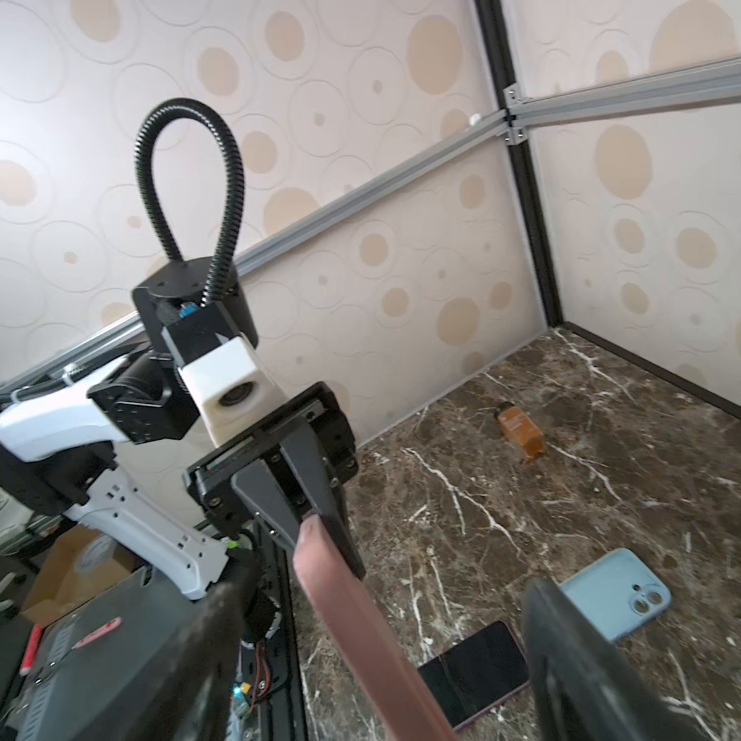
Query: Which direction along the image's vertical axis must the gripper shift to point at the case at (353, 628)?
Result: down
